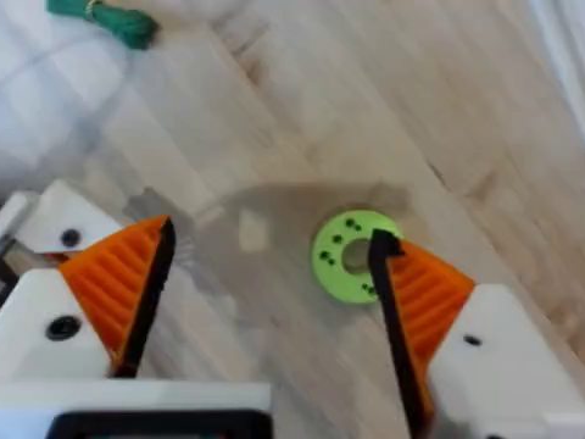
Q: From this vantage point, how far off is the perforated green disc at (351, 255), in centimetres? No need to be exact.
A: 44 cm.
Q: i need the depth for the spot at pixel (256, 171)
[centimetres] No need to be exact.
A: 43 cm.
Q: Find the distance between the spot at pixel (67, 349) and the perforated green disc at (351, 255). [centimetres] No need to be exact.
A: 32 cm.
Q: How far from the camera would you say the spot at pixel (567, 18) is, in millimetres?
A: 428 mm.
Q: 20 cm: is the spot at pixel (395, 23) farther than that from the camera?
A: Yes.
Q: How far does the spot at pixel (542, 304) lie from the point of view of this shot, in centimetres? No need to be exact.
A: 46 cm.
